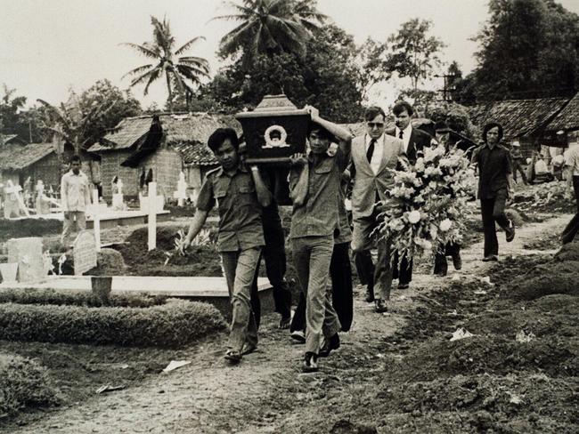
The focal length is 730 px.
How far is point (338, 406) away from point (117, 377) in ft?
7.42

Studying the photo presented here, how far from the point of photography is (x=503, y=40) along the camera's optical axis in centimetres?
1834

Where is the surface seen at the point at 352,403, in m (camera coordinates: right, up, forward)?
(0.38, -1.12, 4.35)

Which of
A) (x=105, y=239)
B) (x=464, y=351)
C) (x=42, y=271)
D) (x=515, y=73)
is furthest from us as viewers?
(x=515, y=73)

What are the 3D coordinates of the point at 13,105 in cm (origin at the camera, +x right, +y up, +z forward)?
(-1639, 665, 4325)

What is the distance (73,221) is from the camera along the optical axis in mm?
14414

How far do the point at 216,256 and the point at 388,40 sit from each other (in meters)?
28.1

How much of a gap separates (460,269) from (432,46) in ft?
77.6

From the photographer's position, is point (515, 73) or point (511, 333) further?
point (515, 73)

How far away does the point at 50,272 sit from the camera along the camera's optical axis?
35.0 feet

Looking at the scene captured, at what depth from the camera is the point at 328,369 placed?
226 inches

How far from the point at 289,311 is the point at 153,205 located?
6195mm

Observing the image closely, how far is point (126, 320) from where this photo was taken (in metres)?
6.77

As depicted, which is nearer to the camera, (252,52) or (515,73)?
(515,73)

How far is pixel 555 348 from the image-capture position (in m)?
4.23

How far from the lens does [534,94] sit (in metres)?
34.7

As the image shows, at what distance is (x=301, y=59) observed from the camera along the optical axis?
39.2 meters

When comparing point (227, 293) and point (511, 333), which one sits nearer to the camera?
point (511, 333)

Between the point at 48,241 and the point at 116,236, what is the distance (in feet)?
6.08

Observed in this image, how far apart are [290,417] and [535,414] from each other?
5.79 feet

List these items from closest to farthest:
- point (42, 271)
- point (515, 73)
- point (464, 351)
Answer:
point (464, 351) < point (42, 271) < point (515, 73)

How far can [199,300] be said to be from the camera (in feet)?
25.5

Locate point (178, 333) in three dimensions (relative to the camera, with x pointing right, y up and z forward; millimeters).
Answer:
(-1014, -1062, 6648)
